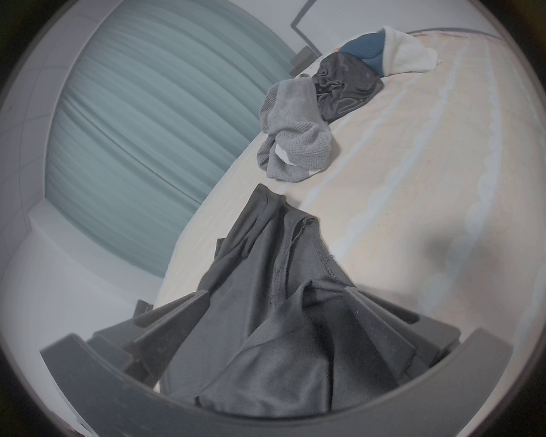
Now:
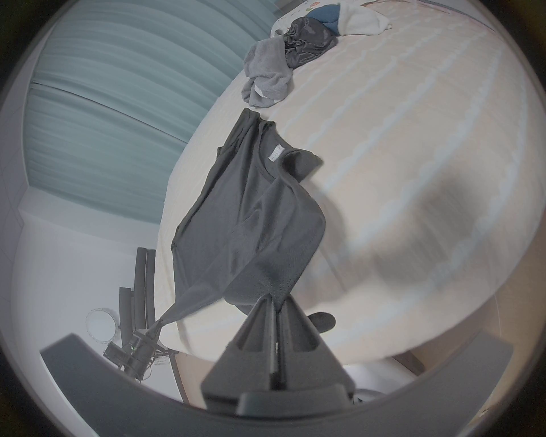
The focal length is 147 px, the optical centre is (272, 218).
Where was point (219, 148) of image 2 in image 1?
[219, 242]
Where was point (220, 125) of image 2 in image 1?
[230, 195]
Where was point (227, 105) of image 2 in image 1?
[240, 169]
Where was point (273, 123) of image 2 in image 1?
[313, 220]
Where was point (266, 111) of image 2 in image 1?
[295, 189]
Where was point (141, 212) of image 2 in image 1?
[147, 264]
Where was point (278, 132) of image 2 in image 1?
[328, 244]
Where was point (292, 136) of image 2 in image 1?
[371, 272]
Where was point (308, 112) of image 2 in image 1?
[399, 208]
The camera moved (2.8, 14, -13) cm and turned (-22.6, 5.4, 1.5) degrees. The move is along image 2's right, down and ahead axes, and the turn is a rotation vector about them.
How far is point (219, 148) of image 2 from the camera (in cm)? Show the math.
Same point in image 1: (219, 242)
Lens distortion: too large to triangulate
Depth ≈ 37.7 cm
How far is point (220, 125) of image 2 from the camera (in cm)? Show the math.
Same point in image 1: (230, 195)
Lens distortion: too large to triangulate
Depth ≈ 54.0 cm
